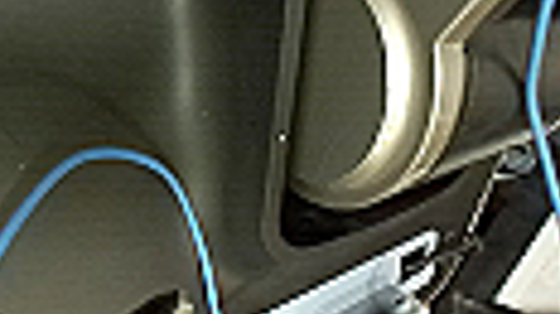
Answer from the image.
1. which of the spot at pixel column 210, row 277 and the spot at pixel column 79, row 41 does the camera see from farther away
The spot at pixel column 210, row 277.
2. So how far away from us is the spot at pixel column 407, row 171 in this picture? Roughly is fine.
Approx. 0.18m.
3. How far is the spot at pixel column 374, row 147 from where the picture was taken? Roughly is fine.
Approx. 0.17m.
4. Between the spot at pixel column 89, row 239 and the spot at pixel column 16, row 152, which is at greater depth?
The spot at pixel column 89, row 239.
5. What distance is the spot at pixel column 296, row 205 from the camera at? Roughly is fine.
Approx. 0.28m.
